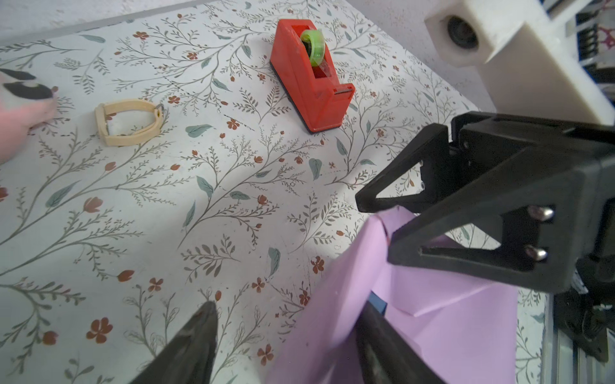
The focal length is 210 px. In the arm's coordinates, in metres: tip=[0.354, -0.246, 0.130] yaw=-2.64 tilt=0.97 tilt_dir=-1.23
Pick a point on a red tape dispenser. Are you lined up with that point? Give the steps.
Red tape dispenser: at (302, 63)
Going straight down, the gripper lands at: (256, 313)
Offset right in the image ~ 0.039 m
Offset up in the image ~ 0.284 m
Image right, in the arm's axes = (cos(yaw), sin(yaw)) = (cos(-2.64), sin(-2.64)) = (-0.877, -0.481)
Image up, in the arm's axes = (-sin(yaw), cos(yaw)) = (0.481, -0.877)
Move = offset right * image right + offset up * image up = 0.039 * (-0.877, -0.481) + 0.284 * (0.481, -0.877) = (0.102, -0.268) m
Target = tip + move = (0.354, -0.246) + (0.102, -0.268) = (0.456, -0.514) m
Distance to move = sqrt(0.102**2 + (-0.268)**2) = 0.287 m
Lined up (within 0.02 m)? 0.287 >= 0.02, so no
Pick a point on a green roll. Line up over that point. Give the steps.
Green roll: at (312, 36)
Going straight down, the gripper lands at: (256, 313)
Offset right in the image ~ 0.049 m
Offset up in the image ~ 0.313 m
Image right, in the arm's axes = (cos(yaw), sin(yaw)) = (cos(-2.64), sin(-2.64)) = (-0.877, -0.481)
Image up, in the arm's axes = (-sin(yaw), cos(yaw)) = (0.481, -0.877)
Move = offset right * image right + offset up * image up = 0.049 * (-0.877, -0.481) + 0.313 * (0.481, -0.877) = (0.108, -0.298) m
Target = tip + move = (0.354, -0.246) + (0.108, -0.298) = (0.462, -0.544) m
Distance to move = sqrt(0.108**2 + (-0.298)**2) = 0.317 m
Lined up before moving (within 0.02 m)? 0.317 >= 0.02, so no
